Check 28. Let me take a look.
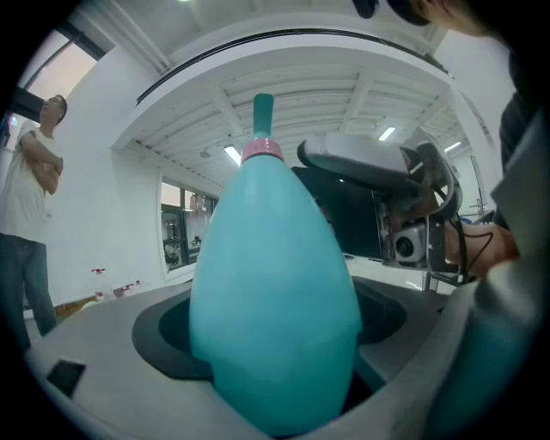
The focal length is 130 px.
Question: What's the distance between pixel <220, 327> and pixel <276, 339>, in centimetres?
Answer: About 2.5 cm.

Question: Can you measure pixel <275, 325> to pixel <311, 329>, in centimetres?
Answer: About 1.6 cm.

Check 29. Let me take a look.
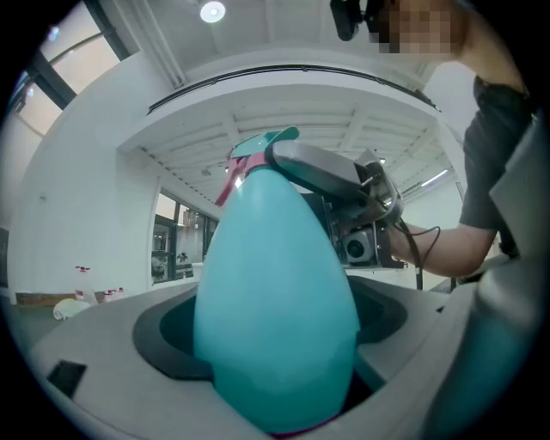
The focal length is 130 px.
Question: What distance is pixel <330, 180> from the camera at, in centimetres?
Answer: About 9.2 cm.

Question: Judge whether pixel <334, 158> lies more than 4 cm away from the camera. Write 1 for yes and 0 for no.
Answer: 1

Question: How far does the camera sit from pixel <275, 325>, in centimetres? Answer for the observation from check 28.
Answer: About 4.4 cm.

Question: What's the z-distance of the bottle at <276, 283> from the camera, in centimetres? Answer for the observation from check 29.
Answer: About 4.9 cm.

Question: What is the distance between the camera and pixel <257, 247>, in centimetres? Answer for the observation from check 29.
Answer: About 5.6 cm.

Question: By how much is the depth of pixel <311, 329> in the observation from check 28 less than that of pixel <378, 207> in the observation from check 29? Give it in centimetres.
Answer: 5.8 cm.

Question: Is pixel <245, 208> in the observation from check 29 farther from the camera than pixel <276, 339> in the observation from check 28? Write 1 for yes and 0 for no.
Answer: 1

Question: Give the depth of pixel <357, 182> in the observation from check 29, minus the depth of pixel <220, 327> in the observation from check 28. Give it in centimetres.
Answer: 4.8 cm.

